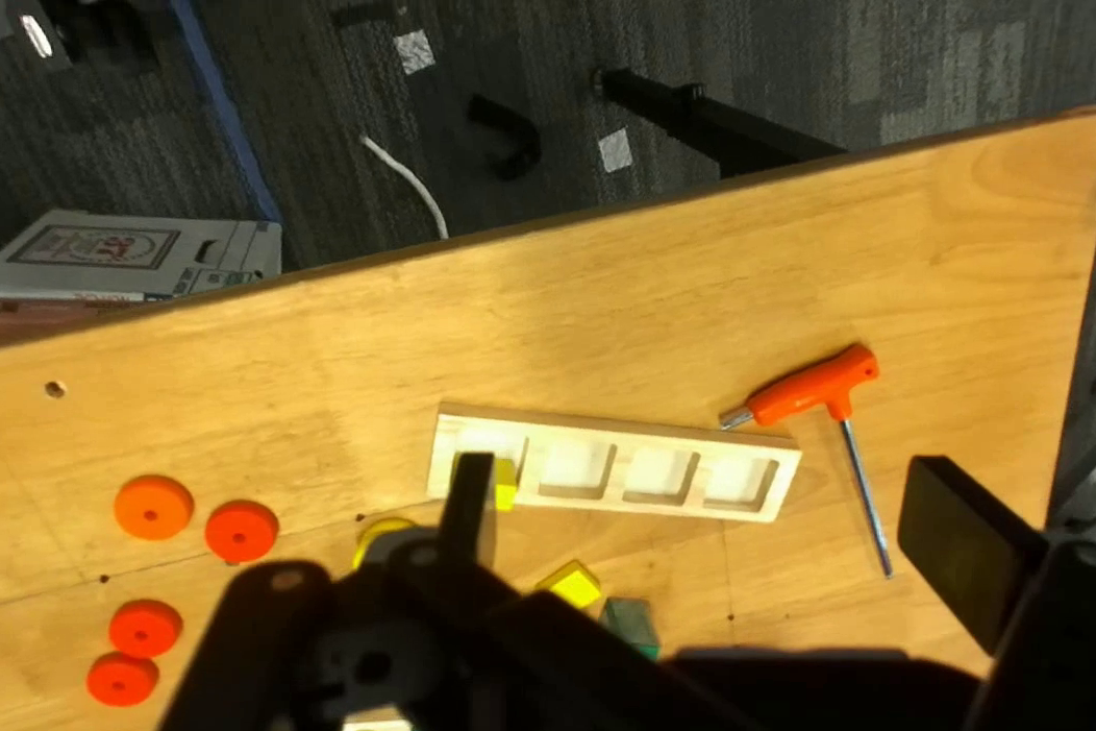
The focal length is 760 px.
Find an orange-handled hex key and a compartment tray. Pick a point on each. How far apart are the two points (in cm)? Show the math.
Orange-handled hex key: pixel (813, 387), depth ≈ 42.9 cm
Compartment tray: pixel (619, 470), depth ≈ 43.9 cm
Offset across the image ≈ 11.8 cm
Depth offset = 43.9 - 42.9 = 1.0 cm
Straight-line distance = √(offset across the image² + depth offset²) = √(11.8² + 1.0²) = 11.8 cm
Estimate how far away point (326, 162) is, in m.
1.191
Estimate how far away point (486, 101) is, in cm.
118.0
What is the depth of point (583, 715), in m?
0.079
